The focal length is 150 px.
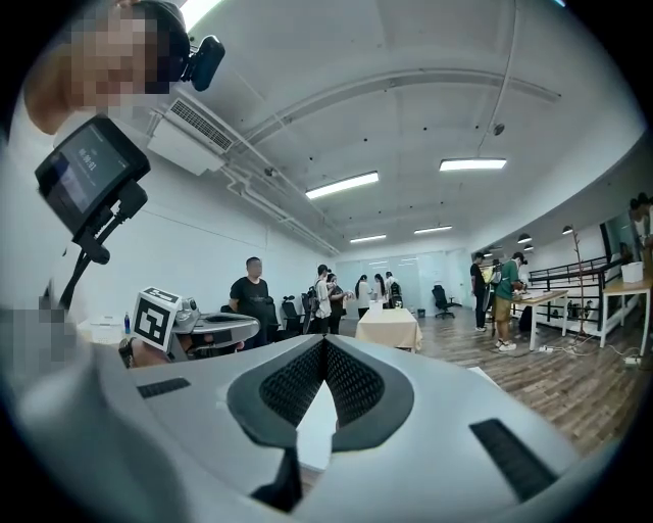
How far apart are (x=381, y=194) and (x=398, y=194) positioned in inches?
19.82

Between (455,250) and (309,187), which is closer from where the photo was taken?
(309,187)

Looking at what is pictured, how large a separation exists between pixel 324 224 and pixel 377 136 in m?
3.459

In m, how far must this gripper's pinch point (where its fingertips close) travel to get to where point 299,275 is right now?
4.210

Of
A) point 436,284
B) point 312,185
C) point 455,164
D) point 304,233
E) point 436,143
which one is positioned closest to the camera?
point 455,164

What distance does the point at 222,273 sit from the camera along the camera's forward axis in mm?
2239

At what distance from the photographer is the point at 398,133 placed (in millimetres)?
1987

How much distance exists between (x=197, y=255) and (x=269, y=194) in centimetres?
209.9

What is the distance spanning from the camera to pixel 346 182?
2.181 metres

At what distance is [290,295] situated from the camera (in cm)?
376.3

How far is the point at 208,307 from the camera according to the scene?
191.5 centimetres

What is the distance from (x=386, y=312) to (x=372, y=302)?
0.300m

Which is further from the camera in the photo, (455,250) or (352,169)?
(455,250)

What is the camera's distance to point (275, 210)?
9.651 feet

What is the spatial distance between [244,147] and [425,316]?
6799 millimetres

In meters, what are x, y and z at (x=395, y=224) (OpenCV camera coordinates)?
(2.716, -1.443, 5.577)

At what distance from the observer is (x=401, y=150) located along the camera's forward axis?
7.732ft

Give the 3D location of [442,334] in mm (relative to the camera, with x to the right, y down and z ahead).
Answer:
(2701, 1686, 2855)

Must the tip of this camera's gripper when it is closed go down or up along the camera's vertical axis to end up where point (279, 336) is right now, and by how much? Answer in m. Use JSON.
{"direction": "down", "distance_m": 1.280}

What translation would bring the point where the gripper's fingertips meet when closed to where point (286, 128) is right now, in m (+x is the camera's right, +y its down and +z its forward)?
(-0.501, -1.792, 1.502)

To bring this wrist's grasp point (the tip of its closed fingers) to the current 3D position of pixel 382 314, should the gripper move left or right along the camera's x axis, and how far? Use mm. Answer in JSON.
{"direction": "right", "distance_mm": 1003}

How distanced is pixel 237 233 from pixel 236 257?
457 millimetres

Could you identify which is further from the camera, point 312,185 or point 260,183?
point 312,185

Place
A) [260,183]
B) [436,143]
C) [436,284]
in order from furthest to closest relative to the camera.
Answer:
[436,284], [260,183], [436,143]

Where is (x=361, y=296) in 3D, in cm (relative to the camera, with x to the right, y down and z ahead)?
(91.9, 89.0, 377.2)

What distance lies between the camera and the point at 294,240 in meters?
4.228

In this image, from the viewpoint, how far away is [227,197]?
2.396 metres
